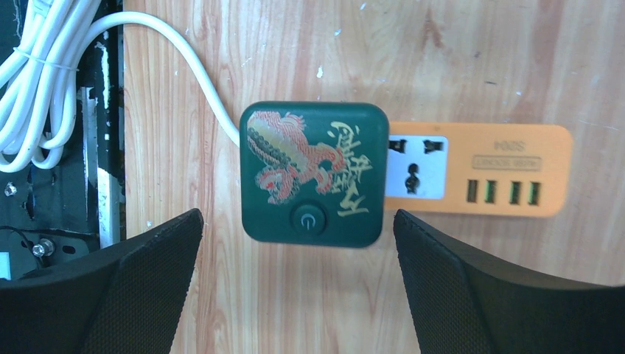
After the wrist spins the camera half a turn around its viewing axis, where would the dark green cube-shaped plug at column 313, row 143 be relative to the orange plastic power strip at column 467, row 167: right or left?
right

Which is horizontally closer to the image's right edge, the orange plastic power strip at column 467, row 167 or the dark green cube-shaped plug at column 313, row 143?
the orange plastic power strip

